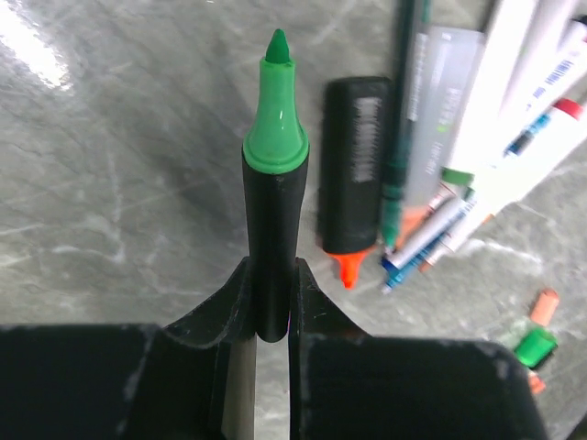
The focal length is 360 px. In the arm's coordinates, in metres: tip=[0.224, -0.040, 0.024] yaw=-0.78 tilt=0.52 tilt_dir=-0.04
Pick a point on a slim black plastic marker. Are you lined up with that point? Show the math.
Slim black plastic marker: pixel (276, 146)
Where the gripper would land: (264, 242)
Gap right in the picture ~ -0.015 m (measured in the arm's xy plane; from this camera angle, the point appears right of the landing spot)
Gap up in the picture ~ 0.067 m
Picture right, in the arm's axes = (cos(yaw), sin(yaw)) = (cos(-0.78), sin(-0.78)) = (0.711, -0.703)
Picture up, in the arm's axes = (-sin(yaw), cos(yaw)) = (0.703, 0.711)
Move = gap right * picture right + gap up * picture up = -0.015 * (0.711, -0.703) + 0.067 * (0.703, 0.711) = (0.036, 0.058) m
Goal = tip + move = (0.224, -0.040) + (0.036, 0.058) = (0.260, 0.018) m
Length of the move = sqrt(0.036**2 + 0.058**2) = 0.068 m
Lined up (within 0.02 m)? 0.068 >= 0.02, so no
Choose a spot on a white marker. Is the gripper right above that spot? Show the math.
White marker: pixel (548, 148)
Where the gripper would land: (264, 242)
Gap right in the picture ~ 0.152 m
Gap up in the picture ~ 0.031 m
Picture right, in the arm's axes = (cos(yaw), sin(yaw)) = (cos(-0.78), sin(-0.78)) = (0.711, -0.703)
Picture up, in the arm's axes = (-sin(yaw), cos(yaw)) = (0.703, 0.711)
Move = gap right * picture right + gap up * picture up = 0.152 * (0.711, -0.703) + 0.031 * (0.703, 0.711) = (0.130, -0.085) m
Goal = tip + move = (0.224, -0.040) + (0.130, -0.085) = (0.354, -0.125) m
Length of the move = sqrt(0.130**2 + (-0.085)**2) = 0.155 m
Lined up (within 0.02 m)? 0.155 >= 0.02, so no
